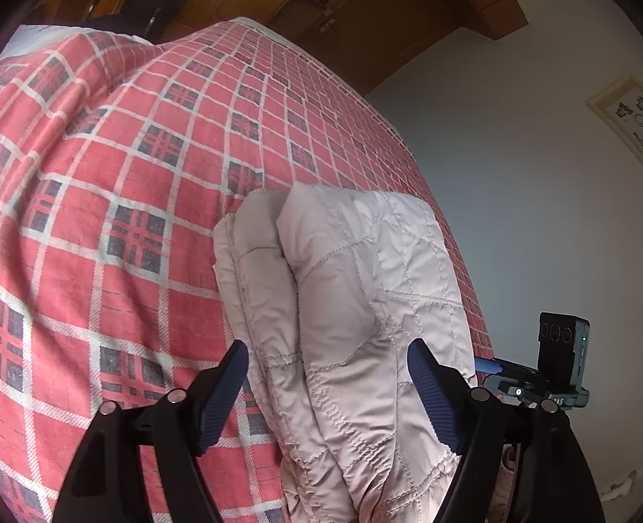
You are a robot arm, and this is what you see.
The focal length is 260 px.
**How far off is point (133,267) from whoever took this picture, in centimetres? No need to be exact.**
About 14 cm

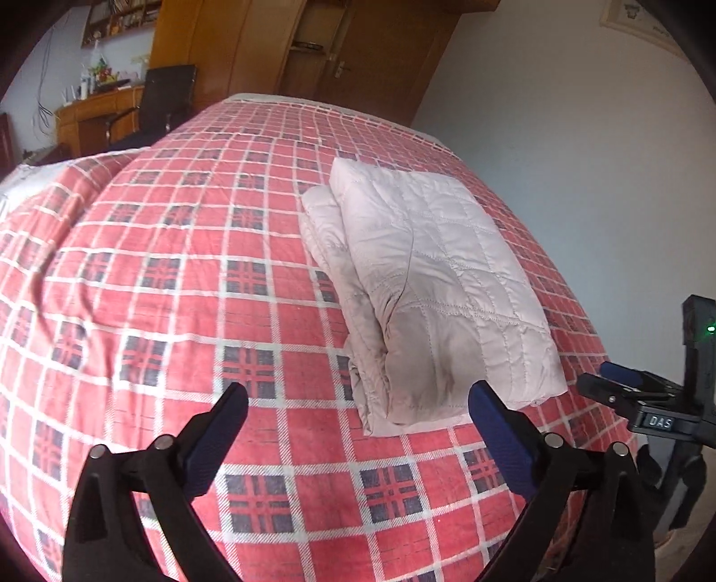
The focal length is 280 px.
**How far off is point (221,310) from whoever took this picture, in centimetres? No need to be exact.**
About 23 cm

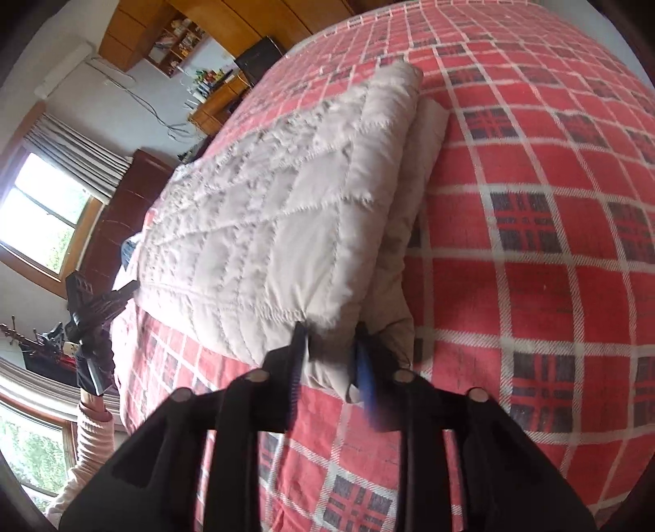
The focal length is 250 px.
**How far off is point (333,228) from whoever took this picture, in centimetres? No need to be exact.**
About 13 cm

